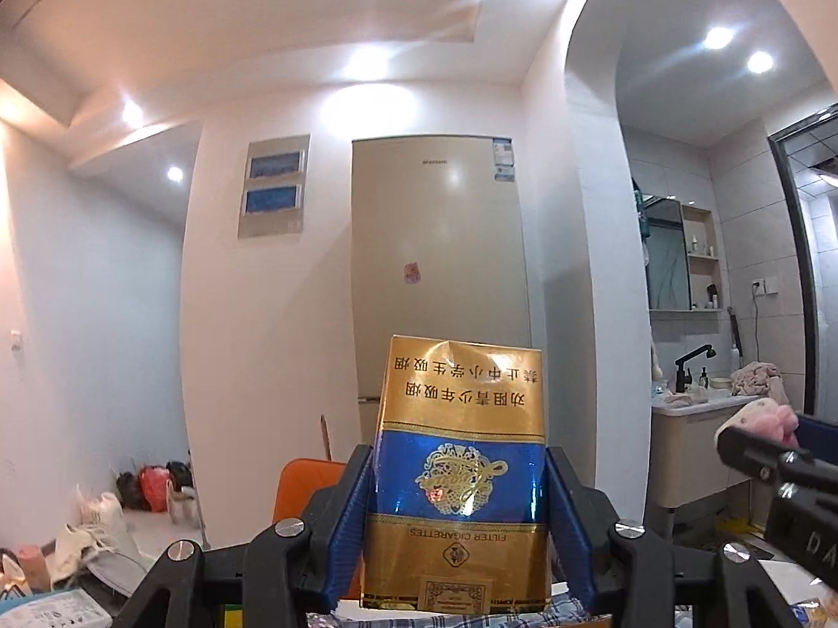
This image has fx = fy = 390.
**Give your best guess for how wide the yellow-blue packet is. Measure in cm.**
4.8

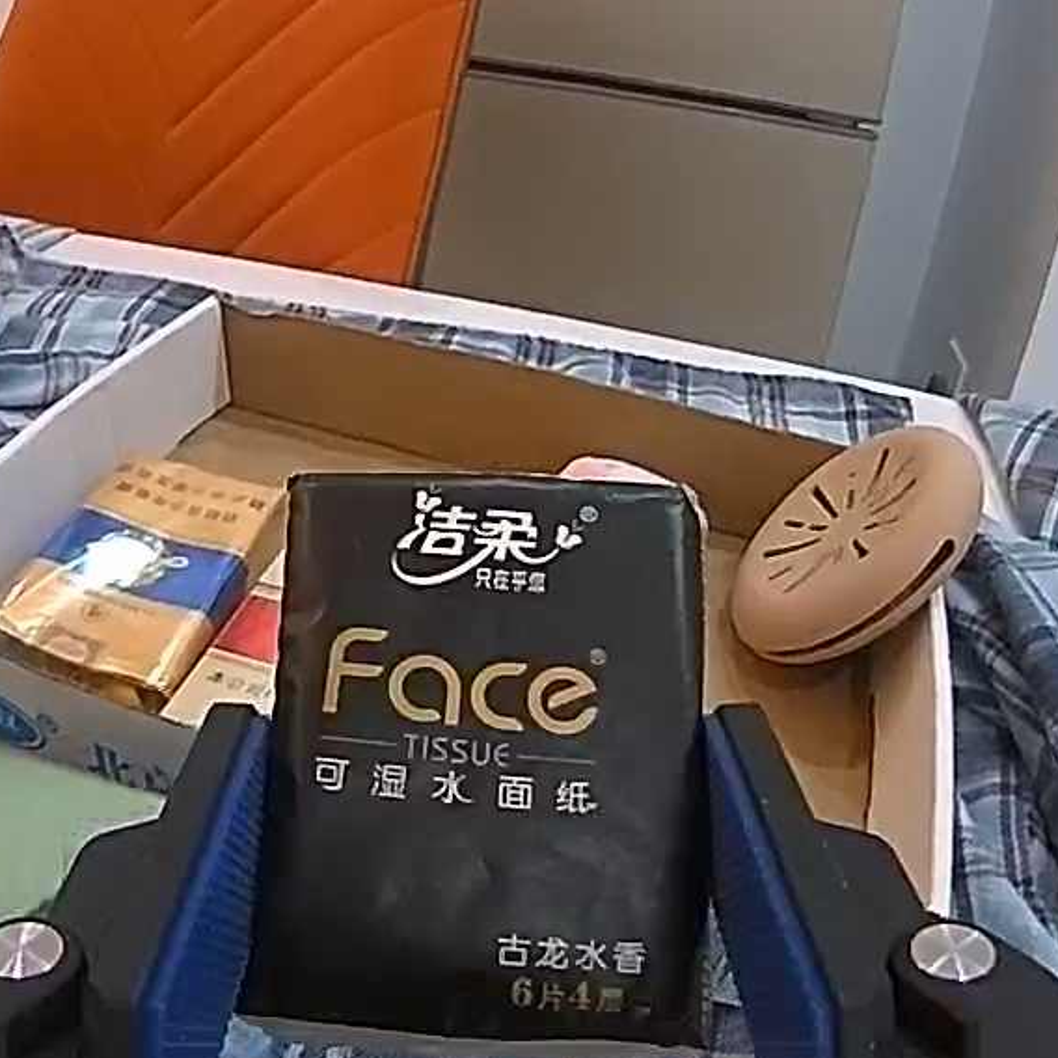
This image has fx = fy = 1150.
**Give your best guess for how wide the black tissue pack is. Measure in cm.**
4.4

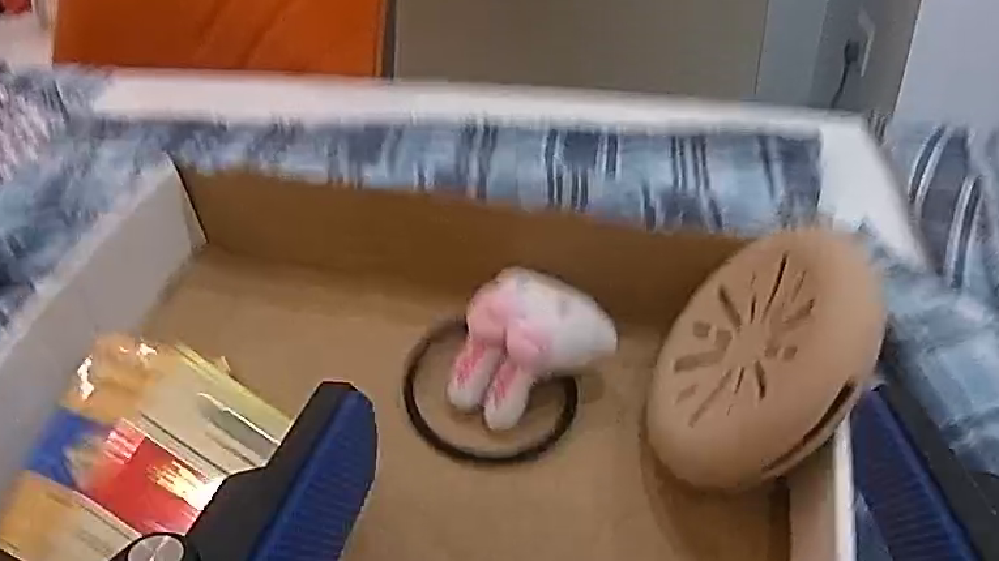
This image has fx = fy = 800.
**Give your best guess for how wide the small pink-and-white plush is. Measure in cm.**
3.3

